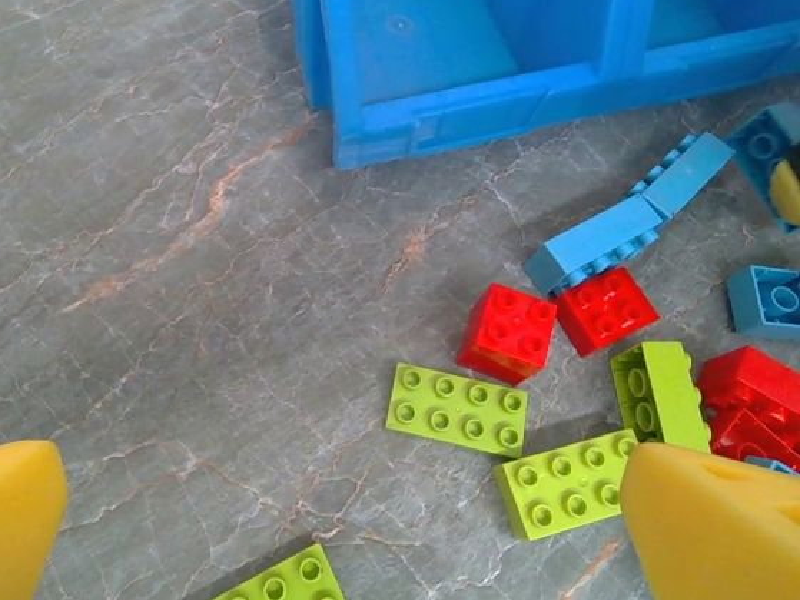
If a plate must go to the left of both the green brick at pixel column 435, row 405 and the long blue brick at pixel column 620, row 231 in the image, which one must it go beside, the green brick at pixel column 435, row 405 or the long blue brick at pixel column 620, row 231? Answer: The green brick
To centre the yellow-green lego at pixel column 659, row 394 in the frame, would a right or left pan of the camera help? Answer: Right
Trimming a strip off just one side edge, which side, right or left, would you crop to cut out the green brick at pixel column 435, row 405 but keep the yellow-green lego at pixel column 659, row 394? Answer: Left
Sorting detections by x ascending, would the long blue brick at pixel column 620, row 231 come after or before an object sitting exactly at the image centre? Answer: After
